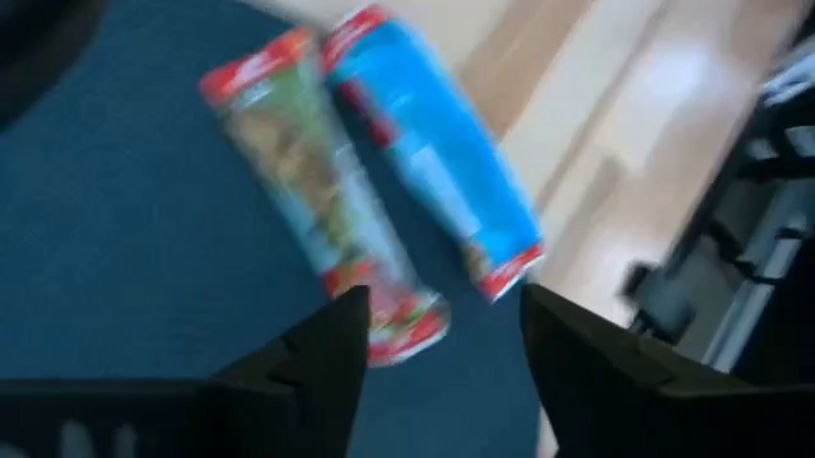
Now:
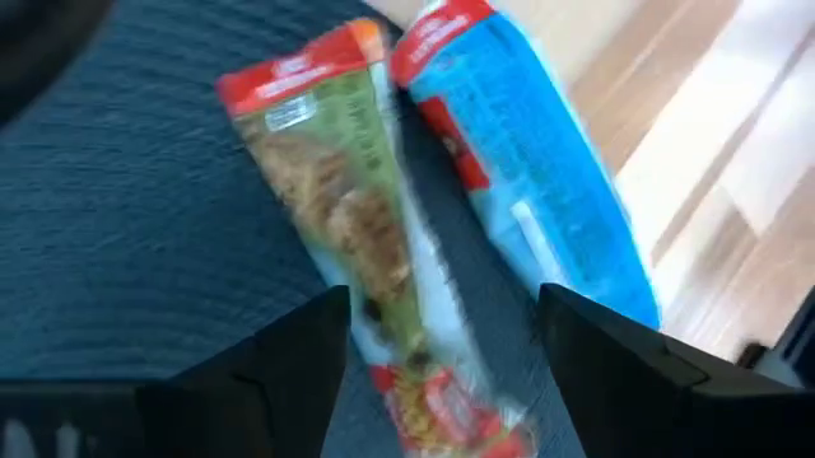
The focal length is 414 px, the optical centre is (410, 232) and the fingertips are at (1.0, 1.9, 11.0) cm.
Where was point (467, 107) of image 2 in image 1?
[375, 85]
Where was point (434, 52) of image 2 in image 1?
[348, 48]
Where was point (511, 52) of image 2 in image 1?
[398, 50]
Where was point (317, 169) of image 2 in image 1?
[275, 133]
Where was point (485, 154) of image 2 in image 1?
[389, 121]
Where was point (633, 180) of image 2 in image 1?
[518, 138]
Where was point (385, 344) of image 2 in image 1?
[332, 248]
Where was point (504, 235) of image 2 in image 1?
[412, 180]
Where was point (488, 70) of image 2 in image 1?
[387, 59]
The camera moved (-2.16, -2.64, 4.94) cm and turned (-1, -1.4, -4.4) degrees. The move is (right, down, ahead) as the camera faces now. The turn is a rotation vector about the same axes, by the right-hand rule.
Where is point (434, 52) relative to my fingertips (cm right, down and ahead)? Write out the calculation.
Same point in image 1: (348, 48)
Lens distortion: small
Corrected for the turn = (348, 48) rotated by (1, 1.4, 4.4) degrees = (372, 36)
Disparity in x = 372 − 434 = -62 px
Pixels from centre = 372 − 410 = -38 px
Depth = (focal length × move right − pixels from centre × move ahead) ÷ disparity = (414 × (-2.16) − (-38) × 4.94) ÷ (-62) = (-894.24 − (-187.72)) ÷ (-62) = -706.52 ÷ (-62) = 11.4 cm
Right of the camera = (x − centre x) × depth ÷ focal length = (434 − 410) × 11.4 ÷ 414 = 0.7 cm
Down from the camera = (y − centre y) × depth ÷ focal length = (52 − 232) × 11.4 ÷ 414 = -5.0 cm
From the fingertips = (right, down, depth) − fingertips = (0.7, -5.0, 11.4) − (1.0, 1.9, 11.0) = (-0.3, -6.9, 0.4) cm
Would the fingertips close on that exact spot? no
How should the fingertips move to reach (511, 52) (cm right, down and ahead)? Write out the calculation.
Same point in image 1: (398, 50)
Lens distortion: small
Corrected for the turn = (398, 50) rotated by (1, 1.4, 4.4) degrees = (422, 41)
Disparity in x = 422 − 511 = -89 px
Pixels from centre = 422 − 410 = 12 px
Depth = (focal length × move right − pixels from centre × move ahead) ÷ disparity = (414 × (-2.16) − 12 × 4.94) ÷ (-89) = (-894.24 − 59.28) ÷ (-89) = -953.52 ÷ (-89) = 10.7 cm
Right of the camera = (x − centre x) × depth ÷ focal length = (511 − 410) × 10.7 ÷ 414 = 2.6 cm
Down from the camera = (y − centre y) × depth ÷ focal length = (52 − 232) × 10.7 ÷ 414 = -4.7 cm
From the fingertips = (right, down, depth) − fingertips = (2.6, -4.7, 10.7) − (1.0, 1.9, 11.0) = (1.6, -6.6, -0.3) cm
Would the fingertips close on that exact spot? no
